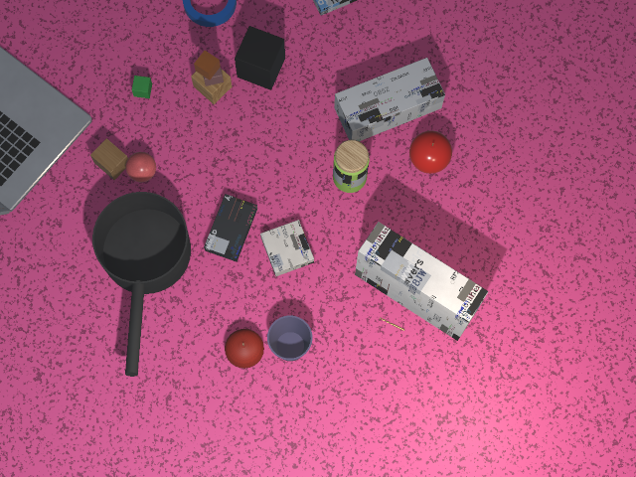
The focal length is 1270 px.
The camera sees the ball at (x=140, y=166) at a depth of 2.35 metres.
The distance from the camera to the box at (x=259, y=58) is 2.36 metres.
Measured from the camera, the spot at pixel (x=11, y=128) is 2.41 metres away.
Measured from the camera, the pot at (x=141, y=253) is 2.35 metres away.
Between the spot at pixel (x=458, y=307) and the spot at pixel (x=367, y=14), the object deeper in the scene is the spot at pixel (x=367, y=14).
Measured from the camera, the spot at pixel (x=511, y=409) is 2.29 metres away.
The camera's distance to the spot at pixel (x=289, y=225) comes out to 2.35 metres.
